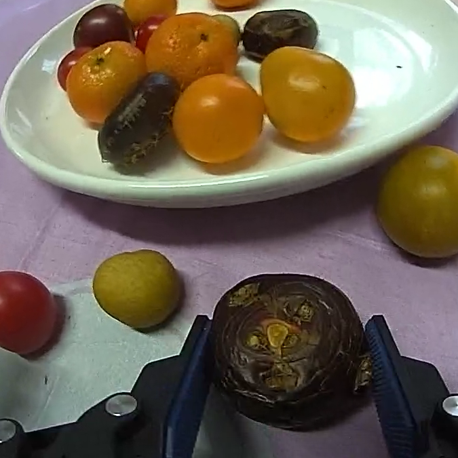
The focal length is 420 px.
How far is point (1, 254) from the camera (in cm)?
15.4
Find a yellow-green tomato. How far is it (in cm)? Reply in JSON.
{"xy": [430, 200], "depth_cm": 12.7}
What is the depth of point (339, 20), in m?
0.246
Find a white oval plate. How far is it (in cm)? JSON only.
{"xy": [391, 29], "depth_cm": 23.4}
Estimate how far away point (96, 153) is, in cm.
17.8
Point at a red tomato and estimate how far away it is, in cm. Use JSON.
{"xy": [17, 312], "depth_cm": 11.3}
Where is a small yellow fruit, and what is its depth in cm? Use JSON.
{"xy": [136, 288], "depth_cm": 11.9}
